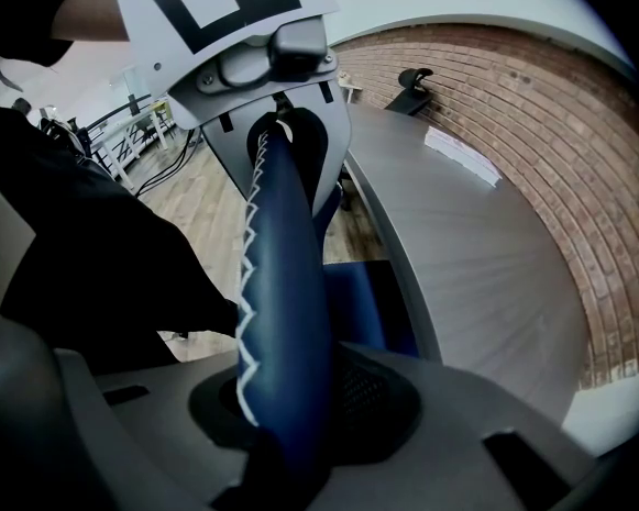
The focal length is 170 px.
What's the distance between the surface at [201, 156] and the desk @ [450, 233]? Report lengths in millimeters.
Approximately 2510 mm.
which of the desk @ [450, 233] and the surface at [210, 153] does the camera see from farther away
The surface at [210, 153].
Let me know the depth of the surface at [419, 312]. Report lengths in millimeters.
Approximately 141 mm.
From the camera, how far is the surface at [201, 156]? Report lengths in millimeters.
Approximately 1623 mm.
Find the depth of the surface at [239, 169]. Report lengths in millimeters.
Approximately 101 mm.
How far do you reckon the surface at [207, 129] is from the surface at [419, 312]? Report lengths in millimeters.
Approximately 222 mm.
